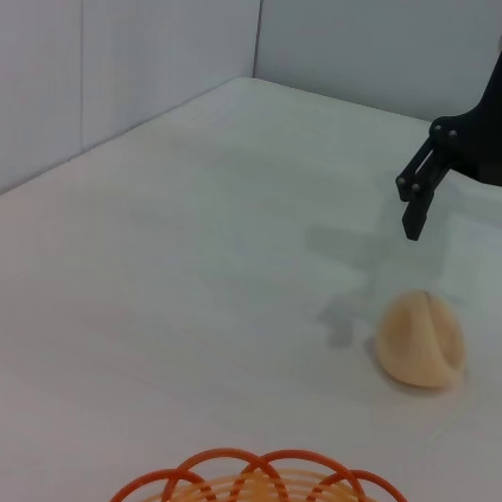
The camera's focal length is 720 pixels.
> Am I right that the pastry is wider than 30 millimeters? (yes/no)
yes
